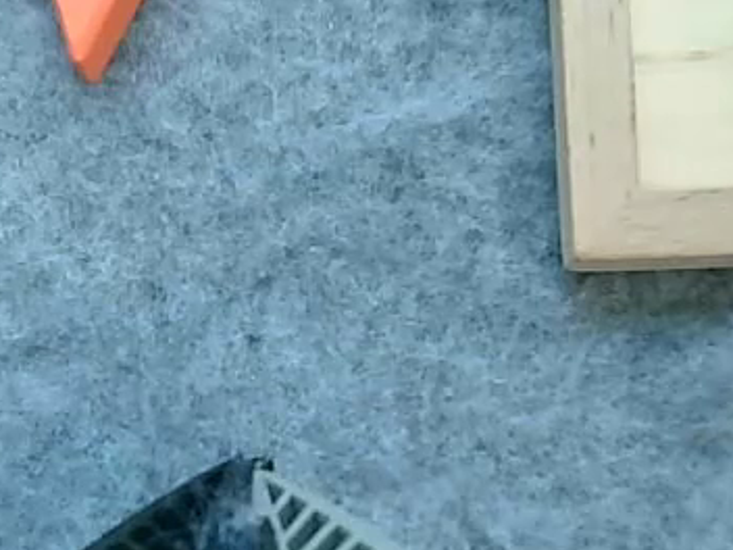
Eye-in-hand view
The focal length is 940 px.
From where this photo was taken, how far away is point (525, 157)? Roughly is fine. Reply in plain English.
Approximately 0.14m.
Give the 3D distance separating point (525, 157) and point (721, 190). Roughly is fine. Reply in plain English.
About 0.03m apart.
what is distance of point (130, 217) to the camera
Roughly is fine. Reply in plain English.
It's 0.14m away.
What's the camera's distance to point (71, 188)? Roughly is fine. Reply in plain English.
Estimated at 0.14m.
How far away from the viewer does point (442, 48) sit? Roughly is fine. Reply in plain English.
It's about 0.14m away.
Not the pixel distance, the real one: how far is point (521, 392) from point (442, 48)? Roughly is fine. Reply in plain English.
It's about 0.05m.
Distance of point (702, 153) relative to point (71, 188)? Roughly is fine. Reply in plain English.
Just about 0.09m.
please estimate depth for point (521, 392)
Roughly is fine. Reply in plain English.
Maybe 0.13m.
